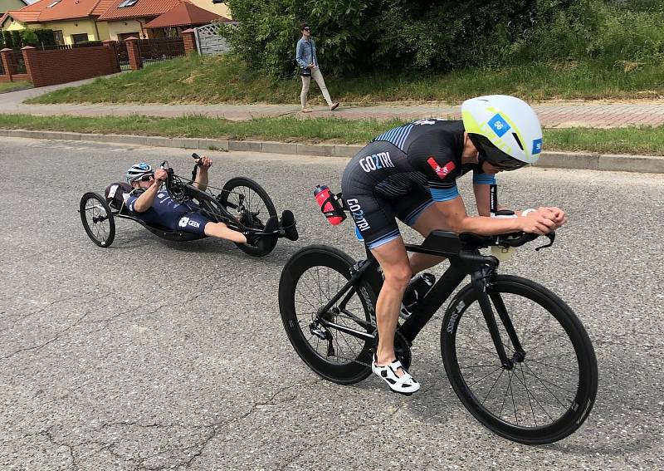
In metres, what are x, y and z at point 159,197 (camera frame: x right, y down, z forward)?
(-1.75, -0.39, 6.02)

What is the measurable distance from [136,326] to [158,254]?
1.77 m

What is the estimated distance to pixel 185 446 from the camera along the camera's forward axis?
3094 mm

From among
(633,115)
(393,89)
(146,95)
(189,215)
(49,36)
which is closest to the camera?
(189,215)

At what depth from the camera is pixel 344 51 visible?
15.9m

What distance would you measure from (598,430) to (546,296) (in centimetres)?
82

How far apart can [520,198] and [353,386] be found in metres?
4.01

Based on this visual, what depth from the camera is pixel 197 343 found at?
4.20 meters

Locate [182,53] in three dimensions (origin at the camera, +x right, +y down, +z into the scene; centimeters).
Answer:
(-822, -997, 3250)

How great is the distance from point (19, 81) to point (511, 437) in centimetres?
3570

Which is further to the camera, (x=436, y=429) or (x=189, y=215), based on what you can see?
(x=189, y=215)

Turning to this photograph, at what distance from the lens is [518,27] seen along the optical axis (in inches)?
612

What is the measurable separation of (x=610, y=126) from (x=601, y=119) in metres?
0.78

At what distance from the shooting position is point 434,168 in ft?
8.57

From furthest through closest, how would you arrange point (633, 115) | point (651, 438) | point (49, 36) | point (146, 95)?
1. point (49, 36)
2. point (146, 95)
3. point (633, 115)
4. point (651, 438)

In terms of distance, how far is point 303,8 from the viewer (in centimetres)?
1585

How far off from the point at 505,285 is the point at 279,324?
2104 mm

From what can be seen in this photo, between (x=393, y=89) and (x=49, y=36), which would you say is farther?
(x=49, y=36)

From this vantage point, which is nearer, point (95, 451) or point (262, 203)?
point (95, 451)

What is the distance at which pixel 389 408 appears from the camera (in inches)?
129

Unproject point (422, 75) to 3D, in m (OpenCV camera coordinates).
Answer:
(2.44, -4.30, 15.91)

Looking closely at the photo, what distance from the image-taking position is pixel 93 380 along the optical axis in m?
3.83

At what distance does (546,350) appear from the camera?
2961mm
